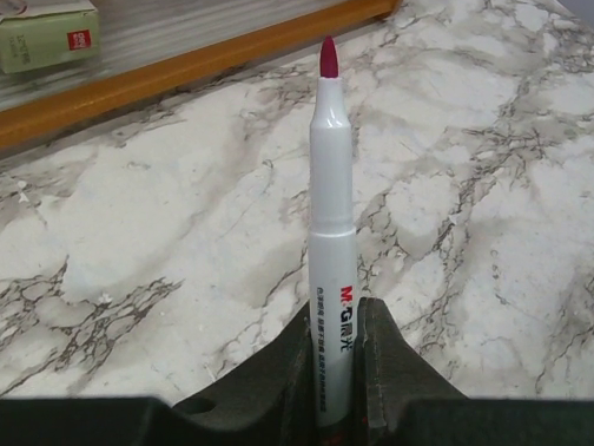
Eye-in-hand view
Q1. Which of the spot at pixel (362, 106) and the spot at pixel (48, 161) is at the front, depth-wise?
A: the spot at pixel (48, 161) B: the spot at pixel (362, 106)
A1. A

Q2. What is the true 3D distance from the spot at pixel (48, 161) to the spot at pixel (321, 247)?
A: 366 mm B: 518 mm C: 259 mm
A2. C

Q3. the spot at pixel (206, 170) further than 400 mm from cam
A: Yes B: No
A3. B

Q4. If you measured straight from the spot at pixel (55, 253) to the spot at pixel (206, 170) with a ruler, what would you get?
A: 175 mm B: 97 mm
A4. B

